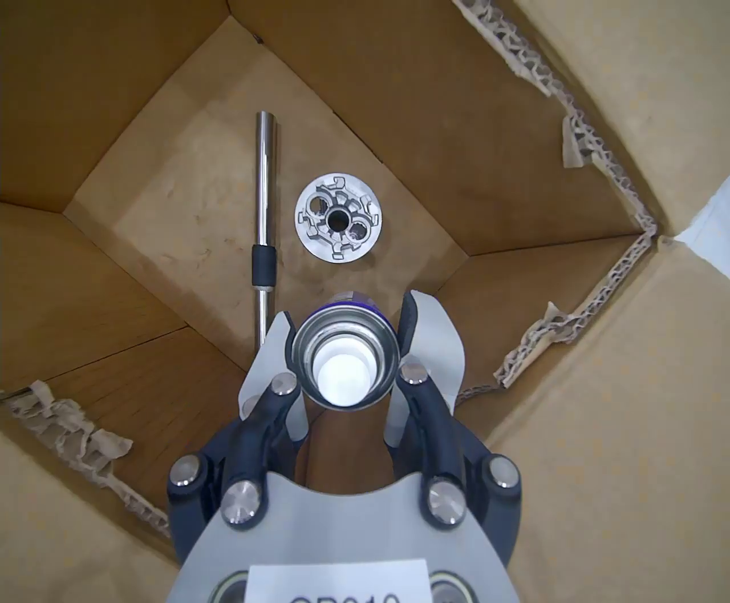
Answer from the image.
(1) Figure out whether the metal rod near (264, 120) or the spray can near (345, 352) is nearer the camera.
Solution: The spray can, I think.
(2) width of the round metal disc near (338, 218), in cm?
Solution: It's about 6.0 cm across.
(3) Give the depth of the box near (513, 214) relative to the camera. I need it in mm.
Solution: It's roughly 157 mm from the lens.
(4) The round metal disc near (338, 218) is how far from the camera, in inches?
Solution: I'd say 7.3 in.
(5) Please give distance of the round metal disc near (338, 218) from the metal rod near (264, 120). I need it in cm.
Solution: About 10.9 cm apart.
